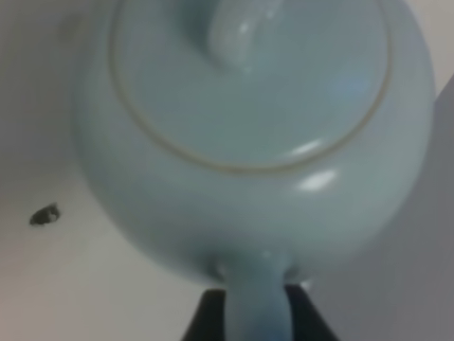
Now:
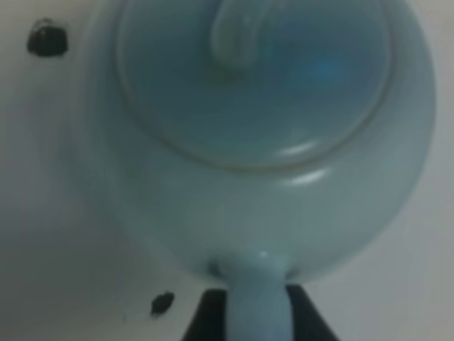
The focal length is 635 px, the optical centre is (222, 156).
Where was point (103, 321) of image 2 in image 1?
out of view
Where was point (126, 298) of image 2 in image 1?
out of view
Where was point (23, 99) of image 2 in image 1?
out of view
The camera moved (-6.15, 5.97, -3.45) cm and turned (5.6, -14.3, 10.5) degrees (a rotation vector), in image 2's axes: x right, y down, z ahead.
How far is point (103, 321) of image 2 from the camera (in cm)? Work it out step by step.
Same point in image 1: out of view, so can't triangulate
Depth by eye ≈ 23.5 cm
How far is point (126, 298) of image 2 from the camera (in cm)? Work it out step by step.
Same point in image 1: out of view, so can't triangulate
Depth by eye ≈ 23.6 cm
